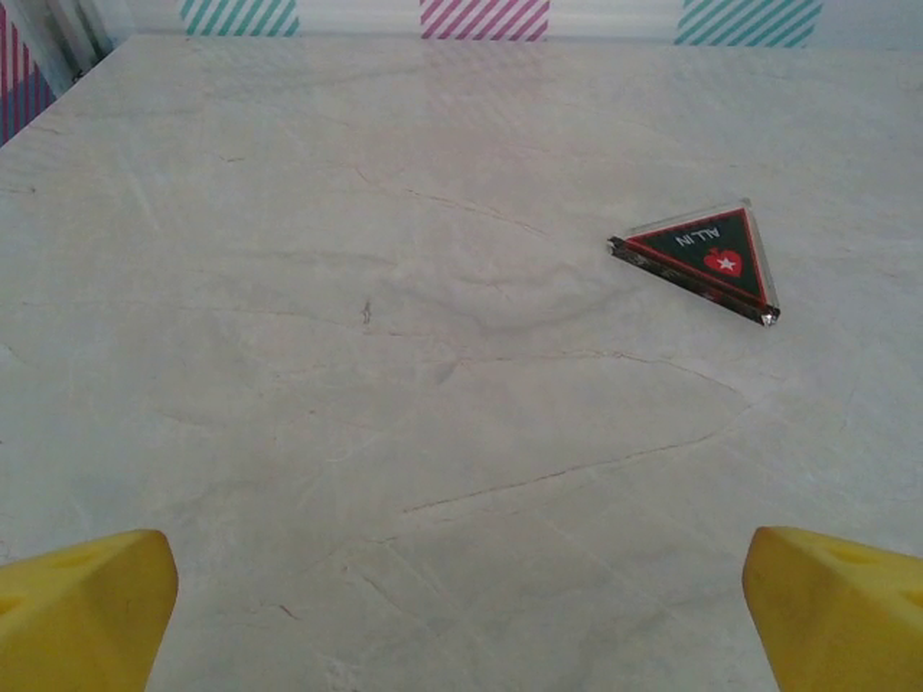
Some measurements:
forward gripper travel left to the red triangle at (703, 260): 14.7 cm
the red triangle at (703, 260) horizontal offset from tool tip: Right: 9.8 cm
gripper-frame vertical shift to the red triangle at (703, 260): Up: 0.6 cm
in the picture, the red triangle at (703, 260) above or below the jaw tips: Above
